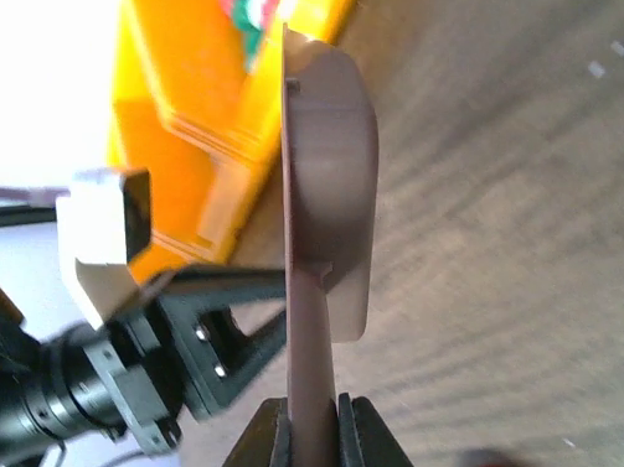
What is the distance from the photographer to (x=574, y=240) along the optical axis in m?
0.169

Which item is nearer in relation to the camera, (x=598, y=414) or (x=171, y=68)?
(x=598, y=414)

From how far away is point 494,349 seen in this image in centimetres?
20.3

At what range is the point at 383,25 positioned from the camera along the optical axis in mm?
237

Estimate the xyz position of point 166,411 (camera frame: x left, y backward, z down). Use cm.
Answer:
(6.5, -21.1, 8.0)

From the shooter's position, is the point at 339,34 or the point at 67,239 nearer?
the point at 67,239

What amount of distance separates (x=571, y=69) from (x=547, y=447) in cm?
14.1

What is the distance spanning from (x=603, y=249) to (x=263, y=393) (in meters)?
0.325

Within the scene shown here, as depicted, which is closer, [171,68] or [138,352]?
[138,352]

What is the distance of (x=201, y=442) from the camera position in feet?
2.027

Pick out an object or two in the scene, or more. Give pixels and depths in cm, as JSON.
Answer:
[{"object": "thin brown translucent tray", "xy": [330, 152], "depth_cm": 11.0}]

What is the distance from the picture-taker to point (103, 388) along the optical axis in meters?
0.228

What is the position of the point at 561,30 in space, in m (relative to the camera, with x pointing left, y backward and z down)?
(-0.084, -0.165, -0.068)

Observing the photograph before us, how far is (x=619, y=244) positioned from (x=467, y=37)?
0.326 ft

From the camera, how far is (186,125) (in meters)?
0.287

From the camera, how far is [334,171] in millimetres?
112

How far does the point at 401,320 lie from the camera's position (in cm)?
25.2

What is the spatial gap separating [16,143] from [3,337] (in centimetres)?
58.8
